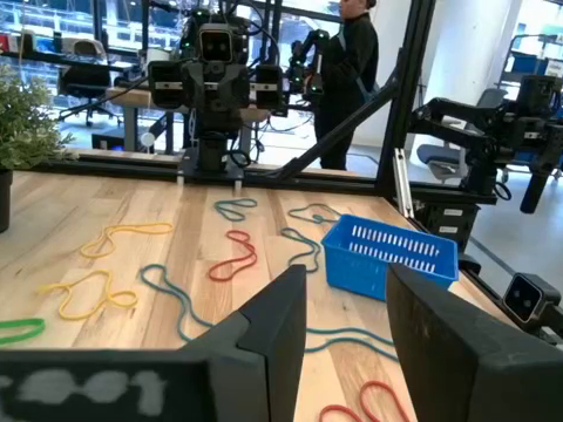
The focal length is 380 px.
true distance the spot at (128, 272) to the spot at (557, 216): 4.241 m.
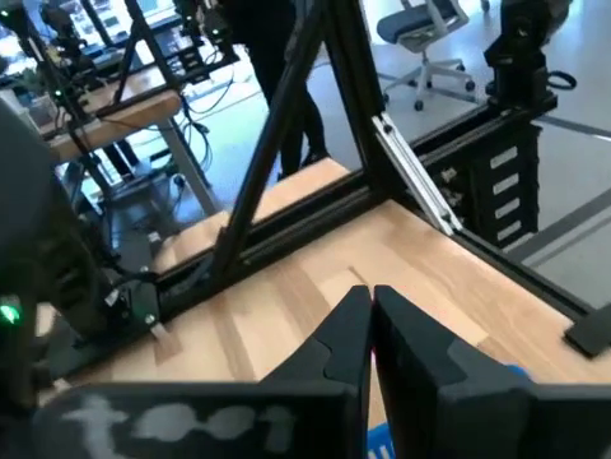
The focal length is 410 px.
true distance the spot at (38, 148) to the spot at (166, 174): 2.891 m.
